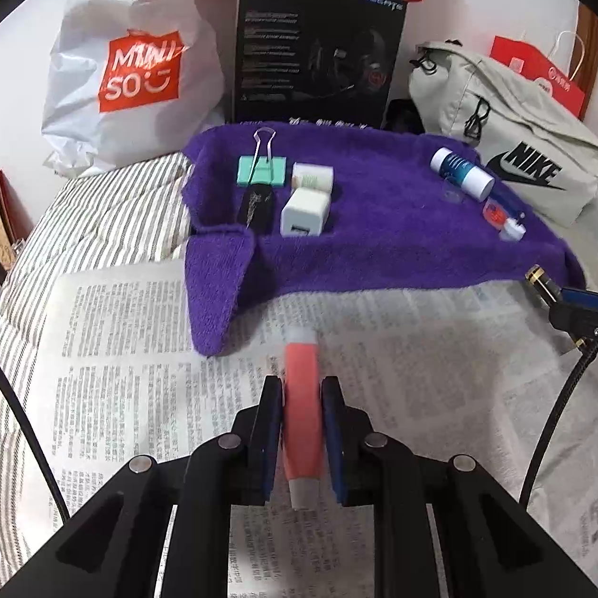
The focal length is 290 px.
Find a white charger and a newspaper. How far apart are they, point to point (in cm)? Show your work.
White charger: pixel (306, 211), depth: about 17.8 cm
Newspaper: pixel (451, 372), depth: about 14.9 cm
Offset across the image: about 12.9 cm
Depth offset = 17.8 - 14.9 = 2.9 cm
Total distance = sqrt(offset across the image^2 + depth offset^2) = sqrt(12.9^2 + 2.9^2) = 13.2 cm
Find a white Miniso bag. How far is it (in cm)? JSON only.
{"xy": [108, 100], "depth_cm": 18.5}
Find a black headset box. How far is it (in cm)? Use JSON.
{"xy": [308, 74], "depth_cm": 27.5}
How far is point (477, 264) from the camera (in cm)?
17.7
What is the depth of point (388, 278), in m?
0.17
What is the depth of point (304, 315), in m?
0.17
